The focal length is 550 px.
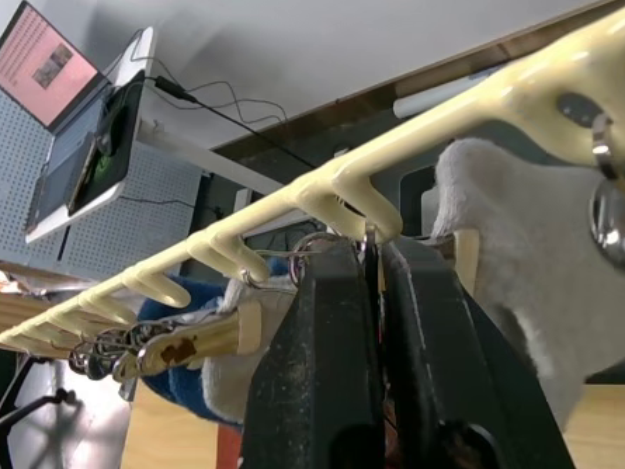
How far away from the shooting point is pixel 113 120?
3.499ft

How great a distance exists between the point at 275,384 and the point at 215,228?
0.057 m

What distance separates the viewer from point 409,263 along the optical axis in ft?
0.269

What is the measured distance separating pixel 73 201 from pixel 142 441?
2.227ft

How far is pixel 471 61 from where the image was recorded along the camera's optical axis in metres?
1.181

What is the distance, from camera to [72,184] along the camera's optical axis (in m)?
1.145

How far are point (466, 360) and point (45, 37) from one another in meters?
1.307

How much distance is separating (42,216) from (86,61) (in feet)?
1.268

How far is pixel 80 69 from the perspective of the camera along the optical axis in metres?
1.178

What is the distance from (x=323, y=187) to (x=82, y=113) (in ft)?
4.284

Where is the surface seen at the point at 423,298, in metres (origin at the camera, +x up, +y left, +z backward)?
(-0.008, -0.015, -0.074)

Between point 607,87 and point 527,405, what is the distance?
41 millimetres

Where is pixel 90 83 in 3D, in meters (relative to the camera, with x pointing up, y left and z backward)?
(0.335, 0.492, -1.199)

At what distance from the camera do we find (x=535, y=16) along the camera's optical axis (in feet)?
3.387

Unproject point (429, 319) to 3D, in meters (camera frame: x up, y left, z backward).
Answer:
(-0.011, -0.015, -0.071)

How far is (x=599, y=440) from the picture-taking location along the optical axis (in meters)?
0.290

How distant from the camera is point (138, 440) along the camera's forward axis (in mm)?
619

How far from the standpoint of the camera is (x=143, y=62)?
1059 mm
